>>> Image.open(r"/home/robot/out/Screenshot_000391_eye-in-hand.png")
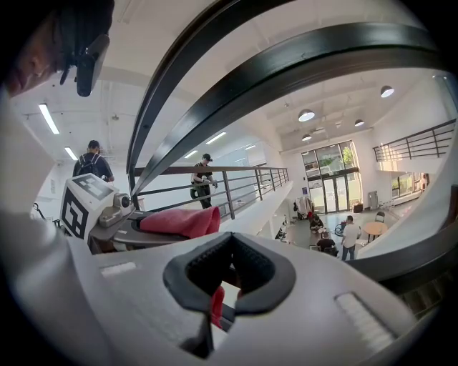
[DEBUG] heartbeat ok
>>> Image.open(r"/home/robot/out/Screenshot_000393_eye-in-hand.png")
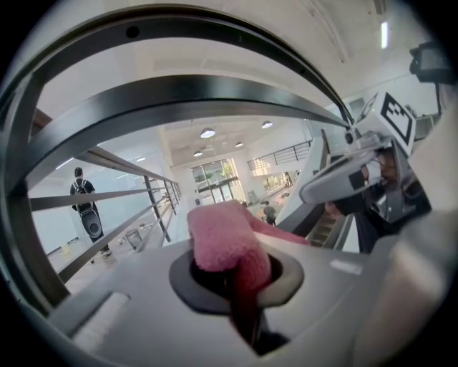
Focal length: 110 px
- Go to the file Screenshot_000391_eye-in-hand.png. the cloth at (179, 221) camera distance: 0.4 ft
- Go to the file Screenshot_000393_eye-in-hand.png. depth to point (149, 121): 0.2 ft
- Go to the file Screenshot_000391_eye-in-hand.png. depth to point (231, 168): 5.9 ft
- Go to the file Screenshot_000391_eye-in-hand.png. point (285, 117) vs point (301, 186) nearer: Point (285, 117)
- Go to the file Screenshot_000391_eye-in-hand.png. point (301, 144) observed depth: 18.7 ft
